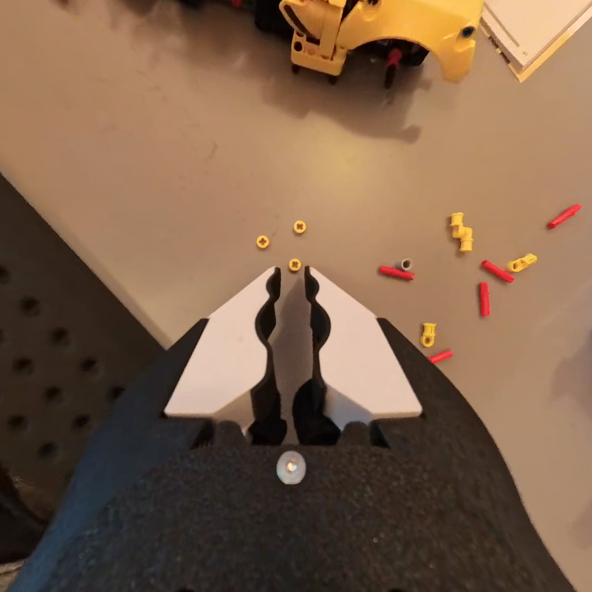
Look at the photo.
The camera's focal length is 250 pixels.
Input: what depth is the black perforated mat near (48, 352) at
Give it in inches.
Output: Roughly 5.2 inches from the viewpoint.
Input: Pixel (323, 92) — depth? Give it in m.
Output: That's 0.158 meters.
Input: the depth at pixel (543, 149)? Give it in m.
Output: Looks like 0.172 meters.
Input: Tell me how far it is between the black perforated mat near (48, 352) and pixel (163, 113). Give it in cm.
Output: Roughly 15.1 centimeters in a straight line.
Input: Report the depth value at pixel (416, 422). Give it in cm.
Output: The depth is 6.1 centimeters.
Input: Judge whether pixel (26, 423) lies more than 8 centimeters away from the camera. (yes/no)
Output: Yes
